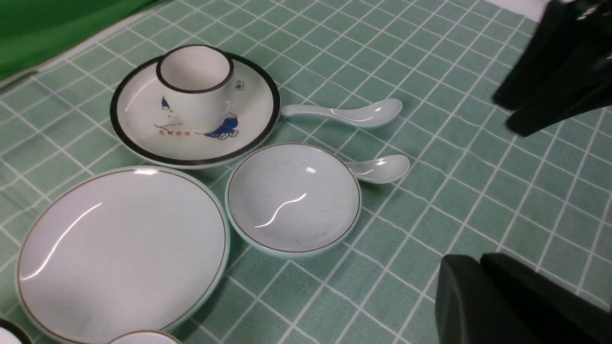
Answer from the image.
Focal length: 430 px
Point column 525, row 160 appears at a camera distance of 51 centimetres.
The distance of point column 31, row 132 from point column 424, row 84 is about 48 centimetres.
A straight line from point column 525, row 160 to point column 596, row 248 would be 12 centimetres long.
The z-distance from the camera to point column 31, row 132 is 48 centimetres.
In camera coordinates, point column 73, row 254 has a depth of 39 centimetres.
